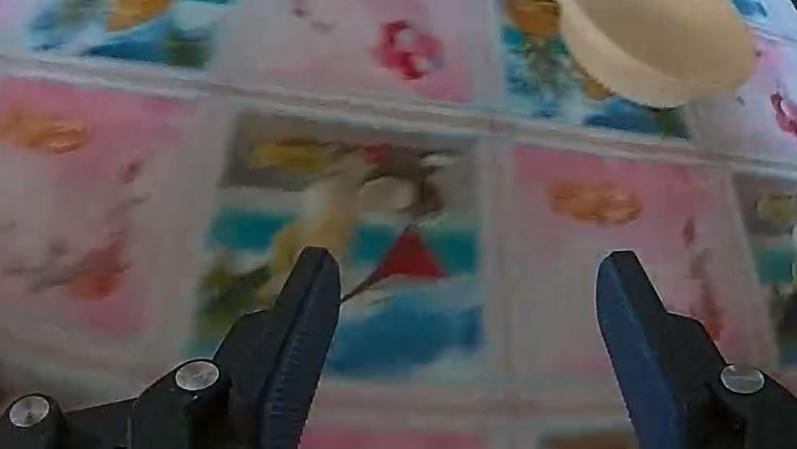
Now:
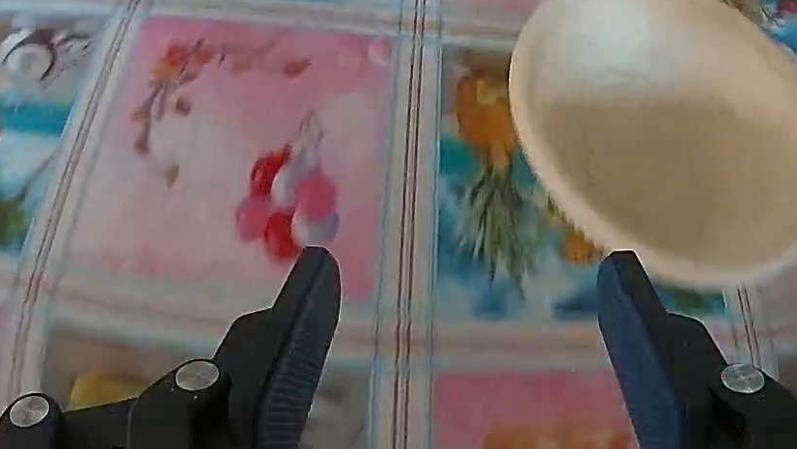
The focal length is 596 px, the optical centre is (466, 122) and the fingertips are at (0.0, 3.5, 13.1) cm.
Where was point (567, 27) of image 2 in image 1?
out of view
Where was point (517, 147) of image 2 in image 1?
[554, 32]
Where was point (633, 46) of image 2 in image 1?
out of view
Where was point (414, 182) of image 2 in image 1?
[489, 47]
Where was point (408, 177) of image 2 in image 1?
[485, 43]
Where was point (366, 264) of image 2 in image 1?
[465, 84]
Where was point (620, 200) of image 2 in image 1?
[633, 42]
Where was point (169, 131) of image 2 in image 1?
[317, 5]
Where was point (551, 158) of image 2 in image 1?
[587, 18]
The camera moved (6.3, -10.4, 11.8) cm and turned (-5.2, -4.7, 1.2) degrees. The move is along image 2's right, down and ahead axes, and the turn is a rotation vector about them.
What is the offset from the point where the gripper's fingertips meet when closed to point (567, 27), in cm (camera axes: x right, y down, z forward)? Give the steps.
Same point in image 1: out of view, so can't triangulate
Estimated depth: about 24.0 cm
Right of the camera: about 4.2 cm
Down from the camera: about -3.9 cm
From the fingertips = (right, down, depth) - fingertips = (4.2, -3.9, 24.0) - (0.0, 3.5, 13.1) = (4.2, -7.4, 10.9) cm
If I closed now, would that point be between the fingertips? no
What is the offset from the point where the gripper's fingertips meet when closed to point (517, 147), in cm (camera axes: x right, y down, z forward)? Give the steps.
Same point in image 1: (554, 32)
Lens distortion: small
With the camera's turn undone = (554, 32) rotated by (5.2, 4.7, -1.2) degrees = (604, -29)
Disparity in y = -29 - 147 = -176 px
Pixels from centre = -29 - 122 = -151 px
Depth = (focal length * move down - pixels from centre * move ahead) / disparity = (596 * (-10.4) - (-151) * 11.8) / (-176) = (-6198.4 - (-1781.8)) / (-176) = -4416.6 / (-176) = 25.1 cm
Right of the camera = (x - centre x) * depth / focal length = (517 - 466) * 25.1 / 596 = 2.1 cm
Down from the camera = (y - centre y) * depth / focal length = (147 - 122) * 25.1 / 596 = 1.1 cm
From the fingertips = (right, down, depth) - fingertips = (2.1, 1.1, 25.1) - (0.0, 3.5, 13.1) = (2.1, -2.4, 12.0) cm
If I closed now, would that point be between the fingertips? no
